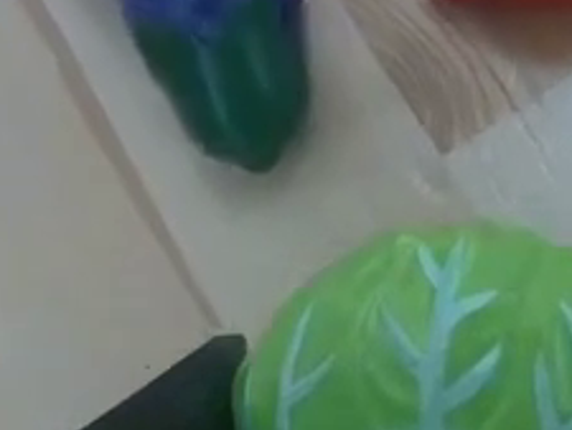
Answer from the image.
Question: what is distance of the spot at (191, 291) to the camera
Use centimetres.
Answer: Approximately 13.7 cm

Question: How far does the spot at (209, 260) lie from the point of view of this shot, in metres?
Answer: Approximately 0.137 m

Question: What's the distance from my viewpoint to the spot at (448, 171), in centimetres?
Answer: Approximately 12.9 cm

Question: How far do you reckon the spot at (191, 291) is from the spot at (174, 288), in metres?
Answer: Approximately 0.003 m

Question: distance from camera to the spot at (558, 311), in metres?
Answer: Approximately 0.082 m

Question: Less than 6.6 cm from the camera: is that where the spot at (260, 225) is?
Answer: No

